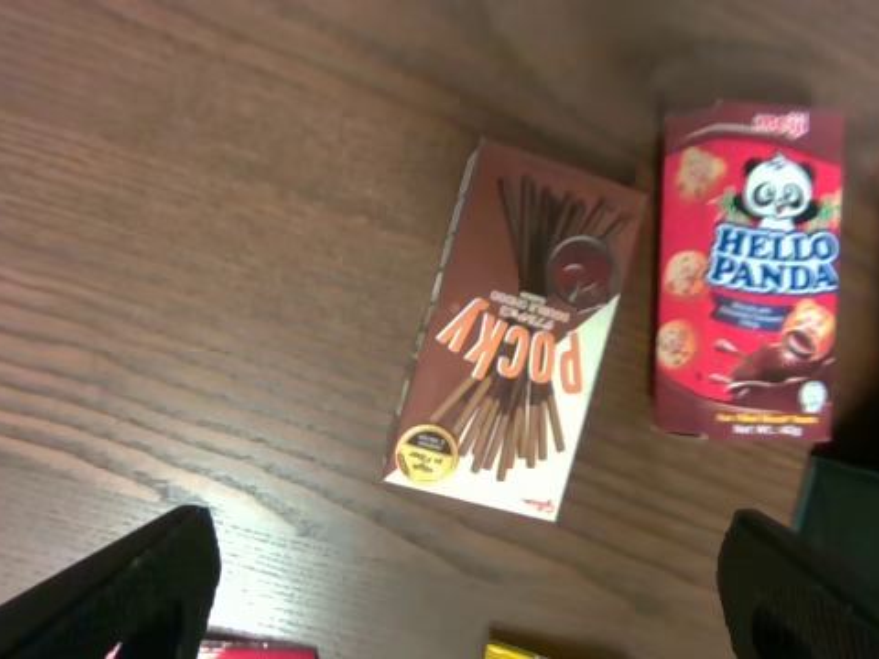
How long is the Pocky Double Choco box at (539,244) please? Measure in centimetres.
about 14.7 centimeters
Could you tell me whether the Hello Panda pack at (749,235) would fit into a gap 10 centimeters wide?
yep
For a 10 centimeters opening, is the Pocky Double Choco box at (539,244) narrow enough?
yep
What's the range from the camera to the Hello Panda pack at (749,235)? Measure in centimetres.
about 24.7 centimeters
